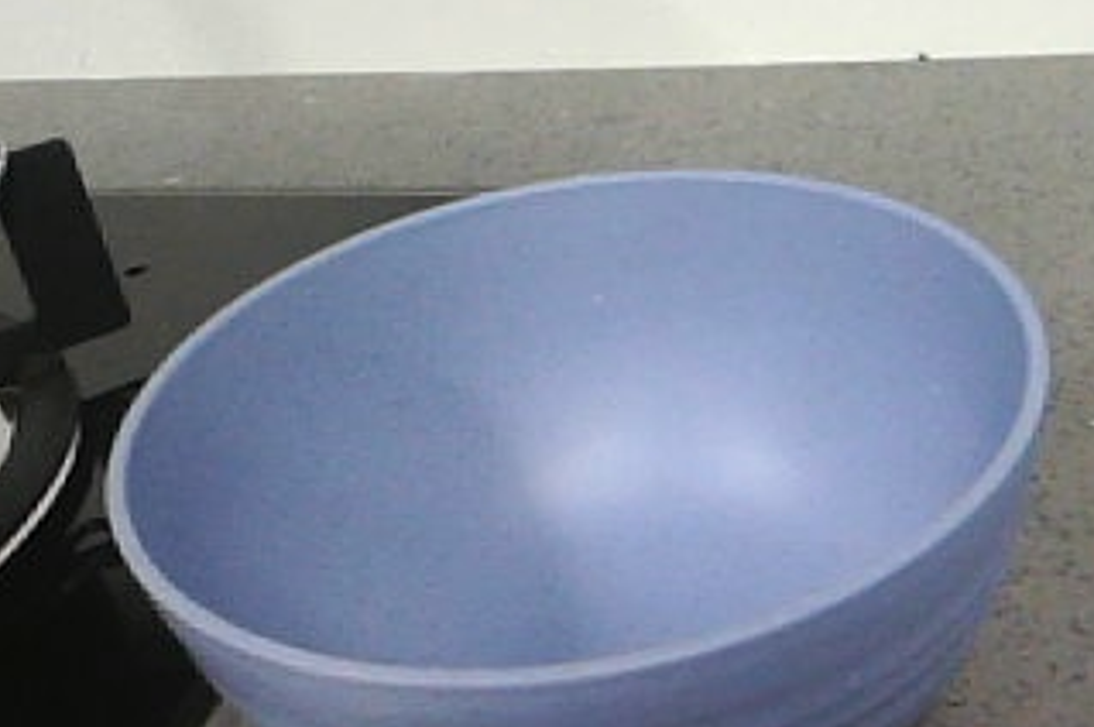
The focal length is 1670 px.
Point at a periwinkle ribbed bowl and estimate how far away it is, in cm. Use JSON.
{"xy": [577, 505], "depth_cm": 33.8}
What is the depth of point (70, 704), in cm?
32.9
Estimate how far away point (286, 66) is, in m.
0.597
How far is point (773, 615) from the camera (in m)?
0.215
